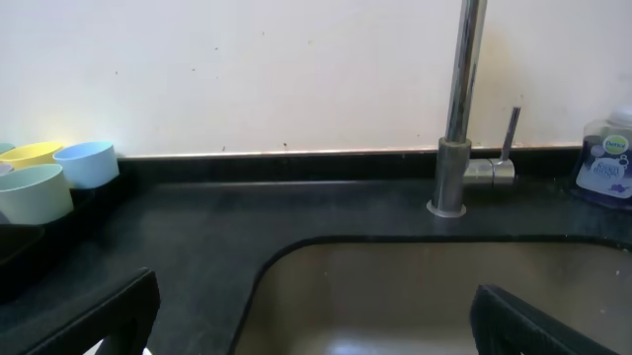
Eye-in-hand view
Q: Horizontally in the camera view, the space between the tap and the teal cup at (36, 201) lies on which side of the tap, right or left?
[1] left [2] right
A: [1]
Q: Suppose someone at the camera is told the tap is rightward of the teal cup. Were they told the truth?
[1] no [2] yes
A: [2]
